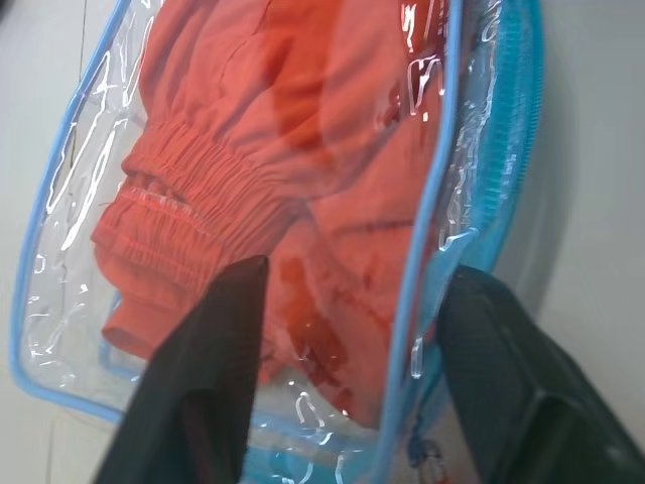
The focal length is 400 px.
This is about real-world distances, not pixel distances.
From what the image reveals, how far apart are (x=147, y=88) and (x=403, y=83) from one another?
120 millimetres

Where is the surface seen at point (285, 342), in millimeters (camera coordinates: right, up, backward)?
(-11, -29, -118)

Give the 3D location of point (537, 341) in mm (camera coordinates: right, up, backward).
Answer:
(37, -17, -68)

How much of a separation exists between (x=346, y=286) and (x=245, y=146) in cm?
5.9

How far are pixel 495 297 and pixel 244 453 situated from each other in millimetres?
59

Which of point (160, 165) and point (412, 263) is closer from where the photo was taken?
point (412, 263)

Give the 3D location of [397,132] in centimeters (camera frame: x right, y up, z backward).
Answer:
(2.0, 2.9, -10.5)

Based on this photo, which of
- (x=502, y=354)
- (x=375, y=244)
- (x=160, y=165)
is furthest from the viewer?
(x=160, y=165)

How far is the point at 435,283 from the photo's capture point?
0.286 ft

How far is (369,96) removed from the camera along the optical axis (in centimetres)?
11.0

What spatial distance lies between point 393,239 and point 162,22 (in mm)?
138

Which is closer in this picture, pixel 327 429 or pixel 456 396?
pixel 456 396

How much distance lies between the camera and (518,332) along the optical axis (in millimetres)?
68

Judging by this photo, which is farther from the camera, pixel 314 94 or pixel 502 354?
pixel 314 94

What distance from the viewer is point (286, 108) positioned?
0.124m

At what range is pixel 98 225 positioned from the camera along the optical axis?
0.518 feet

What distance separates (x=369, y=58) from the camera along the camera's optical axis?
4.40 inches

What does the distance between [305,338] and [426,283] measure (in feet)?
0.142

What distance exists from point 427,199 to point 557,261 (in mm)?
43

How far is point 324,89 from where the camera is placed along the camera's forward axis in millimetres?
119

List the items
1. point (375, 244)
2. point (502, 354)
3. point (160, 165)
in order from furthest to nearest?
point (160, 165) > point (375, 244) > point (502, 354)

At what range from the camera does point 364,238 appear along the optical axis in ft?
0.347

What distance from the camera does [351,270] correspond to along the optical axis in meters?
0.106
